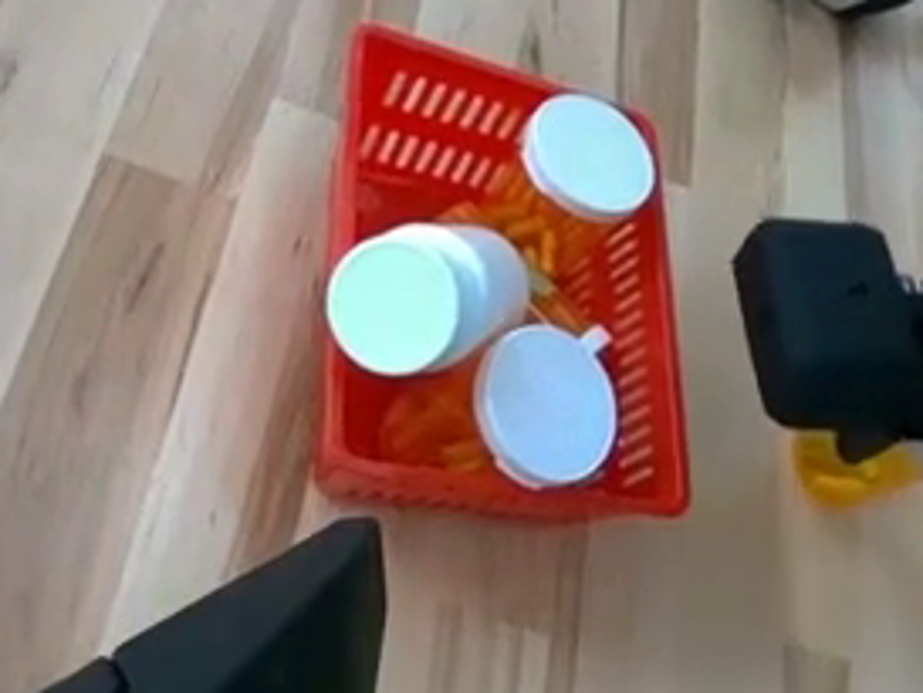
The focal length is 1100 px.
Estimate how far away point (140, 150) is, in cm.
35.5
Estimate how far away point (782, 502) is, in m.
0.43
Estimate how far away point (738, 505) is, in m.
0.42
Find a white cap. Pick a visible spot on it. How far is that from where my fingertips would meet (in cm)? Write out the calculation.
Where the fingertips would meet: at (690, 586), depth ≈ 11.0 cm
White cap: at (586, 150), depth ≈ 35.5 cm
Ahead = object depth − fingertip depth = 35.5 − 11.0 = 24.5 cm
Right of the fingertips ≈ -1.1 cm
Down from the fingertips ≈ -9.8 cm
Distance = √(ahead² + right² + down²) = √(24.5² + (-1.1)² + (-9.8)²) = 26.4 cm
